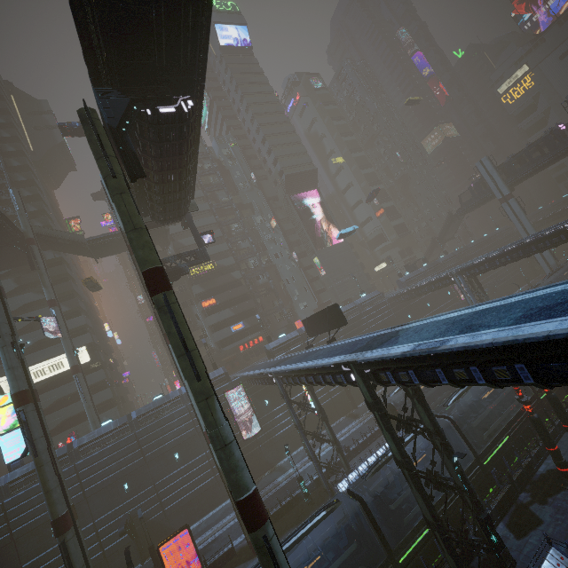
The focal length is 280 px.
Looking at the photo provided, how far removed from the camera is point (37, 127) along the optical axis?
181 feet

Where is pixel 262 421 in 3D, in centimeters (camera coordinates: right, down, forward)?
(-286, 1805, 3738)

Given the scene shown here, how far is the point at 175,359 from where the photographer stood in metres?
24.8

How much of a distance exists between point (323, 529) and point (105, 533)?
23137 millimetres

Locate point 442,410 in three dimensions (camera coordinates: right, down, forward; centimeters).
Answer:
(1483, 1184, 2658)

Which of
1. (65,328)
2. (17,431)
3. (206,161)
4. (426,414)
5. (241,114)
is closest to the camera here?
(426,414)

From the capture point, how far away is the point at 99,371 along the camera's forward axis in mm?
42781

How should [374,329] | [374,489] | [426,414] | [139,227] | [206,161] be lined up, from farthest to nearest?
[206,161], [374,329], [374,489], [426,414], [139,227]

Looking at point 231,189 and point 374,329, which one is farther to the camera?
point 231,189

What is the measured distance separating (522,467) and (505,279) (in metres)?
59.6

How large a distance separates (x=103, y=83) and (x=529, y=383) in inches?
835

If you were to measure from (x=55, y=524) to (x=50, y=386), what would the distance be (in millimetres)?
29173

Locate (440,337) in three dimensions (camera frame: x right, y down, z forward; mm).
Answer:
(5585, 1914, 10125)

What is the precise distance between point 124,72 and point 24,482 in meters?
38.2

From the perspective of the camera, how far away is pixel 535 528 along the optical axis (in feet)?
48.3

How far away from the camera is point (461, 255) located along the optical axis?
62.5 meters

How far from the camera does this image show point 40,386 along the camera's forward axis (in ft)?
131

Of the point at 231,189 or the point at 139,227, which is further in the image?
the point at 231,189

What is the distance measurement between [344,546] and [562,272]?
51.9m

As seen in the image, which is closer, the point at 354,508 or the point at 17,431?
the point at 354,508

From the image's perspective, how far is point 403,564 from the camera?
14828 mm

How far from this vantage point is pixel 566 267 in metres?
44.1

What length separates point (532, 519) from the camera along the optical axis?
15.2 meters
